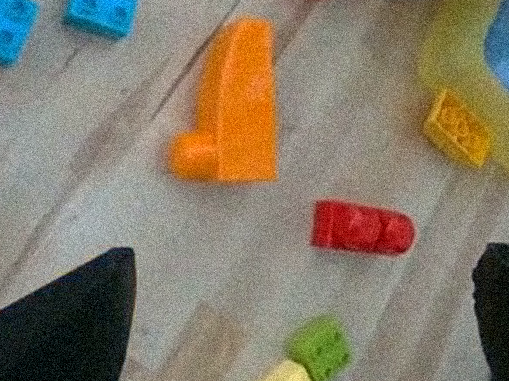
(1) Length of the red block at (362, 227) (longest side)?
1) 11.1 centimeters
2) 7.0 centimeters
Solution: 2
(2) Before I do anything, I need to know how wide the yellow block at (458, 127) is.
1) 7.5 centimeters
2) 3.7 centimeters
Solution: 2
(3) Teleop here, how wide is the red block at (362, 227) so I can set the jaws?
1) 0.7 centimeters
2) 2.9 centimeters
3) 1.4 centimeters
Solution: 2
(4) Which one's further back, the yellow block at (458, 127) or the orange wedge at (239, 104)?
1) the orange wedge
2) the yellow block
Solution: 2
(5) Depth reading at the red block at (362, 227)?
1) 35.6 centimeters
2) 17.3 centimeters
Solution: 1
